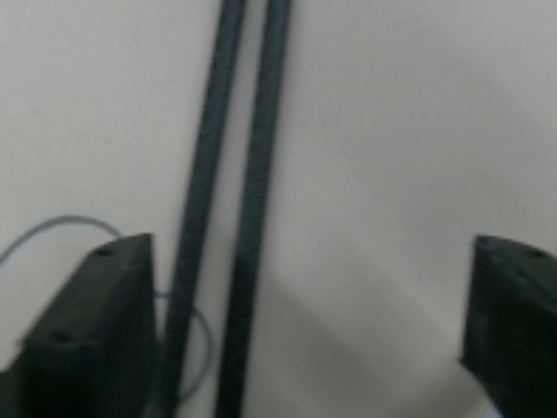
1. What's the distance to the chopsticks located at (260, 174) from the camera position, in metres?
about 0.124 metres
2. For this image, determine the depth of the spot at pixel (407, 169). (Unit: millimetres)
about 126 millimetres
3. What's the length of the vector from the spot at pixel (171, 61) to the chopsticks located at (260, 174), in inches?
about 1.2 inches
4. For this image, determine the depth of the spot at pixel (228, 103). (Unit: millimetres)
about 127 millimetres
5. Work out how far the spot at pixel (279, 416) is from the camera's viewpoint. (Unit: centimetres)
about 12.0 centimetres
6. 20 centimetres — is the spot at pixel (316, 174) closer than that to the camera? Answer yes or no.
yes
